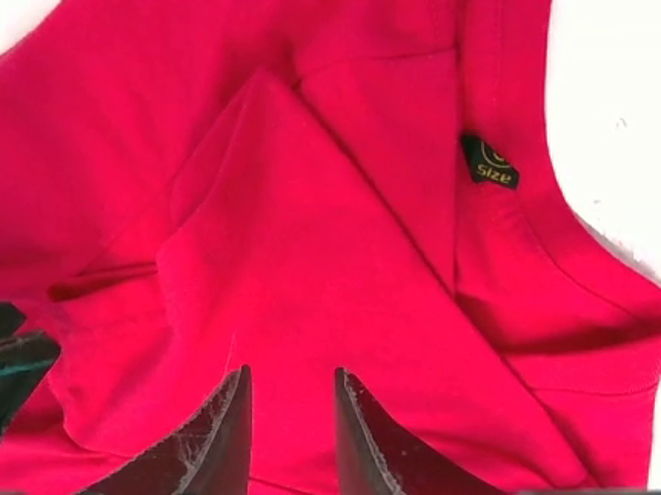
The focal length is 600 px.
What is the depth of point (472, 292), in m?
0.204
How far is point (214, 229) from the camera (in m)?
0.220
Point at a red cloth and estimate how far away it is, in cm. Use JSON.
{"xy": [206, 174], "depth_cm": 21.2}
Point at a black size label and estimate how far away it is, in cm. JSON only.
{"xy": [488, 166], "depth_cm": 18.5}
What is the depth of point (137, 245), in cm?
23.3
